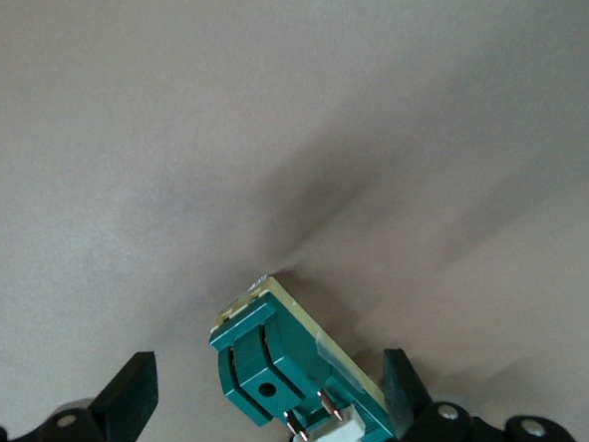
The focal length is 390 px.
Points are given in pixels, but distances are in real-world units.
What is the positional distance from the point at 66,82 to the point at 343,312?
0.619 ft

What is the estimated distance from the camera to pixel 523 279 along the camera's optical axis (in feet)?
0.69

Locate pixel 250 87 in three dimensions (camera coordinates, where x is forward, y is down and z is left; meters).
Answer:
(0.183, -0.064, 0.021)

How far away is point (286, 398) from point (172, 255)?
0.318 feet

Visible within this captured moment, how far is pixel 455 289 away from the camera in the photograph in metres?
0.21

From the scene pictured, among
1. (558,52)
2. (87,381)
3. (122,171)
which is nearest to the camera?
(558,52)

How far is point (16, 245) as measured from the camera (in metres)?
0.22

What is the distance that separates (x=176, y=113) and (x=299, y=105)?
61mm

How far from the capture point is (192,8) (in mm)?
173

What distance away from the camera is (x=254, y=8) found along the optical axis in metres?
0.17

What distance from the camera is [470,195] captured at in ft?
0.64

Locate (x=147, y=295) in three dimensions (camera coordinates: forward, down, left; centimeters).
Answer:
(22.7, 4.4, 8.6)

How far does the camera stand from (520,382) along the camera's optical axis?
233 mm

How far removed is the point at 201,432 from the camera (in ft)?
0.86

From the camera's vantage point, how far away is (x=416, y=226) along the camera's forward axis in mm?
202

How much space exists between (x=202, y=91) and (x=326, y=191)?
7.8 centimetres

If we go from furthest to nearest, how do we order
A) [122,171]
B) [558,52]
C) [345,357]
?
1. [345,357]
2. [122,171]
3. [558,52]

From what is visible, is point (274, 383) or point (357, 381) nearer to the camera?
point (274, 383)

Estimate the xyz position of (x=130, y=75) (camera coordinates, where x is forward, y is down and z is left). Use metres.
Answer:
(0.185, -0.070, 0.080)

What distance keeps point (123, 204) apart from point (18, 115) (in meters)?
0.07

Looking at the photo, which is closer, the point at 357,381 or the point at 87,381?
the point at 357,381

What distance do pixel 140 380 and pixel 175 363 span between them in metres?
0.12

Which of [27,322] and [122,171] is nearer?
[122,171]
